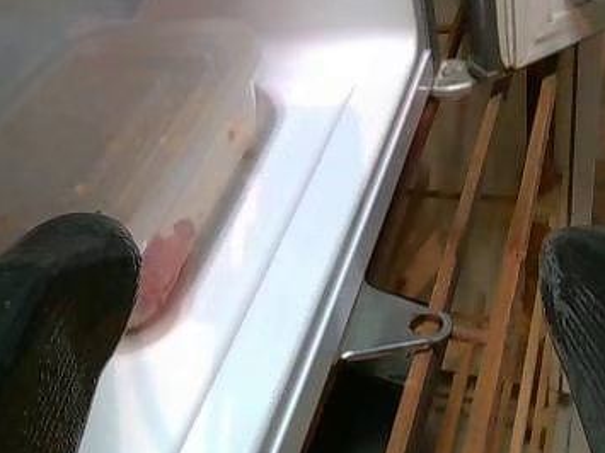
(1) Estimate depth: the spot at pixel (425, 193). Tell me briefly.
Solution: The camera sees the spot at pixel (425, 193) at a depth of 39.9 cm.
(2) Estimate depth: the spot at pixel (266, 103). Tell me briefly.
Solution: The camera sees the spot at pixel (266, 103) at a depth of 38.4 cm.
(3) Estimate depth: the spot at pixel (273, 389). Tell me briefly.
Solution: The camera sees the spot at pixel (273, 389) at a depth of 27.6 cm.
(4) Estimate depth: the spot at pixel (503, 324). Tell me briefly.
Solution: The camera sees the spot at pixel (503, 324) at a depth of 31.4 cm.
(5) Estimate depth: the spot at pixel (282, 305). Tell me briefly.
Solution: The camera sees the spot at pixel (282, 305) at a depth of 30.3 cm.
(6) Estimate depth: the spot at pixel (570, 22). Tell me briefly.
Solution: The camera sees the spot at pixel (570, 22) at a depth of 39.0 cm.
